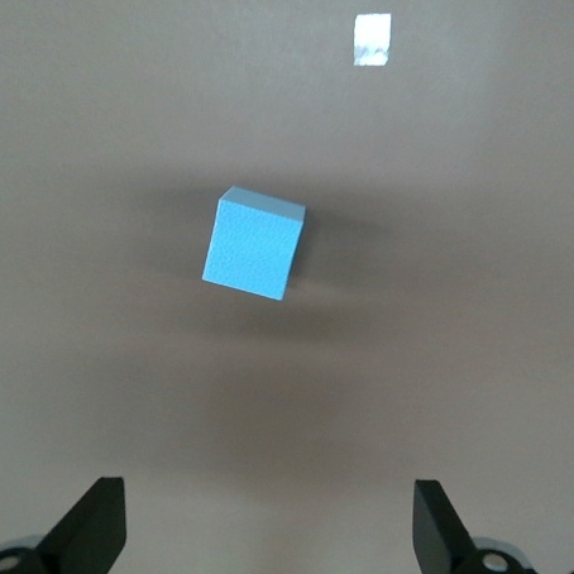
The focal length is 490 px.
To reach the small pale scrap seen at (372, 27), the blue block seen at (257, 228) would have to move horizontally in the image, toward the right.
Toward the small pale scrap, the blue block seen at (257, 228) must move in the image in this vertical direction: up.
